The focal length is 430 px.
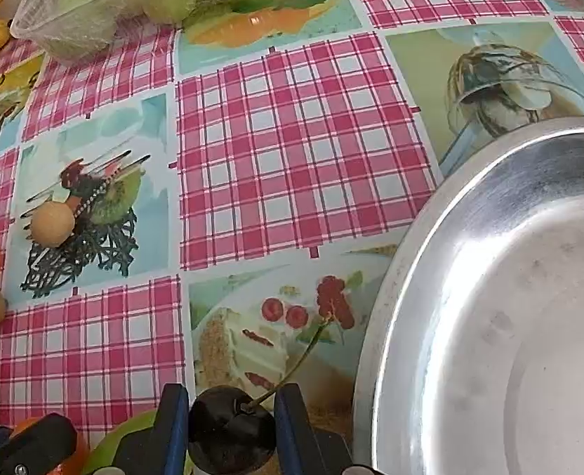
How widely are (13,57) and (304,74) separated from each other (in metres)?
0.30

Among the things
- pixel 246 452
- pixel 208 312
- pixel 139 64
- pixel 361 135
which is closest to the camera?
pixel 246 452

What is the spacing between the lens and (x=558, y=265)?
161 millimetres

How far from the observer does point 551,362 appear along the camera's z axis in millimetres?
147

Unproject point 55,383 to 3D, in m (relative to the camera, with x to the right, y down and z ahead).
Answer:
(-0.117, 0.072, 0.182)

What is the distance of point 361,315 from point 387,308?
0.113 feet

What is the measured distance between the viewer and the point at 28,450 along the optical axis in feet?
0.38

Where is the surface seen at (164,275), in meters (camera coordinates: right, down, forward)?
(-0.059, 0.017, 0.194)

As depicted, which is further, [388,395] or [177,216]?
[177,216]

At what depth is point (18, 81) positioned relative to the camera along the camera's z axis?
304mm

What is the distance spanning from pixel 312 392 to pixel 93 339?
0.356 feet

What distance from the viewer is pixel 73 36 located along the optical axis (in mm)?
245

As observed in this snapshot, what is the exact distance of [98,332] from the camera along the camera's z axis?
189 mm

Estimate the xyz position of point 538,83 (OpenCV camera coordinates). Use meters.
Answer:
(0.138, -0.087, 0.199)

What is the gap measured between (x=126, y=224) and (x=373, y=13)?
191 mm

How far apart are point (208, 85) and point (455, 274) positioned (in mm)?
171

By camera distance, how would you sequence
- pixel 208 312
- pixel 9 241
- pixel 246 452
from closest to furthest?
pixel 246 452 < pixel 208 312 < pixel 9 241

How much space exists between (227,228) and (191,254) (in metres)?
0.02

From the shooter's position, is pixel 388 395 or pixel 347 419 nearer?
pixel 388 395

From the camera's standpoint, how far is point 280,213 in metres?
0.20

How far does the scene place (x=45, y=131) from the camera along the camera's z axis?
256mm

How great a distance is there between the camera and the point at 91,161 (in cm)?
23.6

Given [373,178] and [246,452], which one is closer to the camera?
[246,452]
